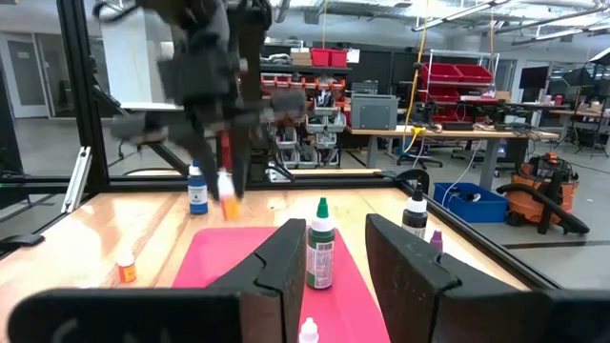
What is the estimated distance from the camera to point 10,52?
12.614 ft

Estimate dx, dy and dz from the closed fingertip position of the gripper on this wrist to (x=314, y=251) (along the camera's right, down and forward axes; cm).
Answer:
(-0.2, 7.8, 26.7)

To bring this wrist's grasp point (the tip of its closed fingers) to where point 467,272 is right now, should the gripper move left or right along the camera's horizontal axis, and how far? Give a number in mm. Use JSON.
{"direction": "right", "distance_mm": 24}

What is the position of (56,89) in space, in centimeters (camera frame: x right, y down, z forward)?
(-334.3, -111.3, 405.8)

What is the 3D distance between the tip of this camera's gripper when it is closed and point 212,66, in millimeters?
181

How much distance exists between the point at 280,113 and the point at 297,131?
212.0cm

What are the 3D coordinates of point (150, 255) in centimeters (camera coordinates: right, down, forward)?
(-23.1, 12.3, 45.0)

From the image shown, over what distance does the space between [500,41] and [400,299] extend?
5848 millimetres

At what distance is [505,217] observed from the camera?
2423mm

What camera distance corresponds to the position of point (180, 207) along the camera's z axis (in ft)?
2.048

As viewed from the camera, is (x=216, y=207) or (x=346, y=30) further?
(x=346, y=30)

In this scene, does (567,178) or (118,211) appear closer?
(118,211)

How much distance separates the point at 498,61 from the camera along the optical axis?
4.728m

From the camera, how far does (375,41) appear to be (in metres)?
4.605

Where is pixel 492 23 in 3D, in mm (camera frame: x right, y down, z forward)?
(2810, -2258, 4602)

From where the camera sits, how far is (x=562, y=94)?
12.307ft

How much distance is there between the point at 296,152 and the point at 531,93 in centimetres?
326.0

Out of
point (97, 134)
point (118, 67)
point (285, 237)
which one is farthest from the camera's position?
point (118, 67)

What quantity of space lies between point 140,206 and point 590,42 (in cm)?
654.1

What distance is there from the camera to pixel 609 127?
3769 millimetres

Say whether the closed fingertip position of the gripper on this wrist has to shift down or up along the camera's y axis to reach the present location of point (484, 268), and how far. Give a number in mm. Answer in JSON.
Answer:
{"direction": "down", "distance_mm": 121}

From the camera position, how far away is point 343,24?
453.9cm

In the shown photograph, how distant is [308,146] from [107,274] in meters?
2.068

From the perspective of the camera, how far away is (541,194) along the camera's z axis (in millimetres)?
2272

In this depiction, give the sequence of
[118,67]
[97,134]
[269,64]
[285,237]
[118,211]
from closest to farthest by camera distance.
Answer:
[285,237], [118,211], [97,134], [269,64], [118,67]

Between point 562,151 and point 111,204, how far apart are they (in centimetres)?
557.7

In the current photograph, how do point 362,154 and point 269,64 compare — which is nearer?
point 269,64
